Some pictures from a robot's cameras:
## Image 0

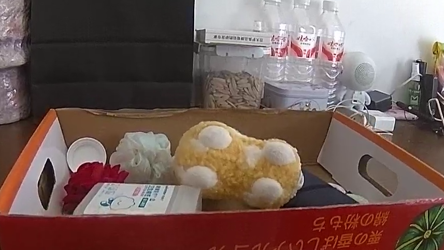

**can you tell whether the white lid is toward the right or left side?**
Left.

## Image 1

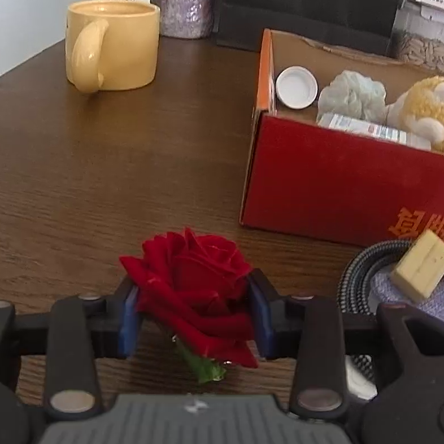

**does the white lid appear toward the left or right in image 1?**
Right.

